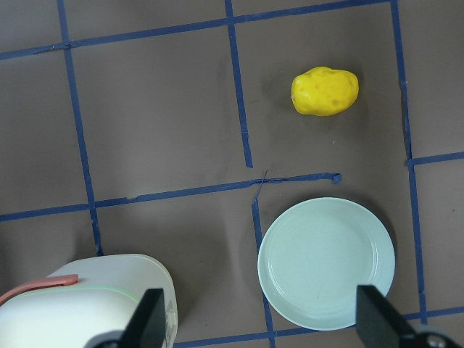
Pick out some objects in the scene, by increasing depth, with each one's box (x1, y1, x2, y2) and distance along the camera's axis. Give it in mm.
yellow bell pepper: [291, 67, 359, 116], 446 mm
light green plate: [258, 197, 395, 330], 504 mm

